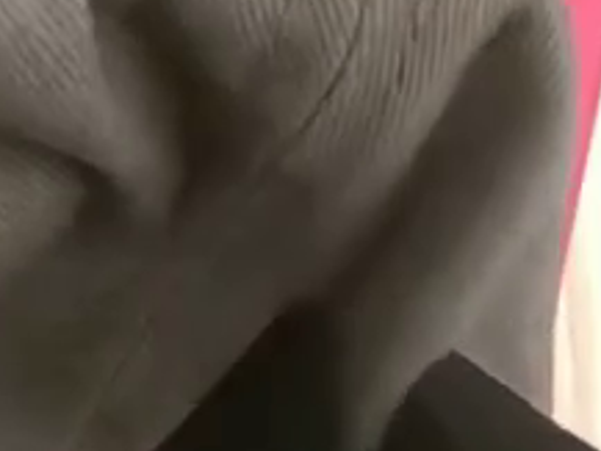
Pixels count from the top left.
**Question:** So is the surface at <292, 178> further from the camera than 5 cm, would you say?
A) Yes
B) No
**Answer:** A

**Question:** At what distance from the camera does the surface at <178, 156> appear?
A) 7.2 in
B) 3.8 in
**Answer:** B

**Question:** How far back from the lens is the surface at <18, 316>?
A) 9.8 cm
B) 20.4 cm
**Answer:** A

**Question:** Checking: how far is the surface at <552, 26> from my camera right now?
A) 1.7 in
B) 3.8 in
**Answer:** B

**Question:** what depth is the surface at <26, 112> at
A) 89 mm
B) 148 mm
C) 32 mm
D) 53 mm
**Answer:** A

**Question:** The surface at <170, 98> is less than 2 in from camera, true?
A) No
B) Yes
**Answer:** A

